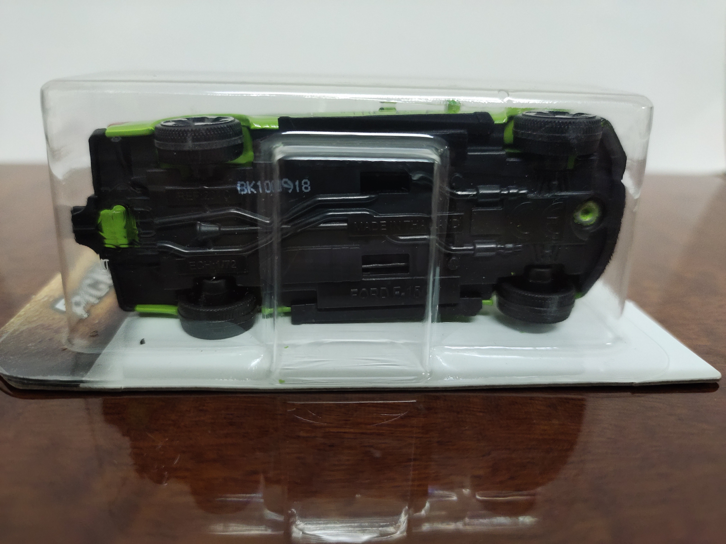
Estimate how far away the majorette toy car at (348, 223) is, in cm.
8.3
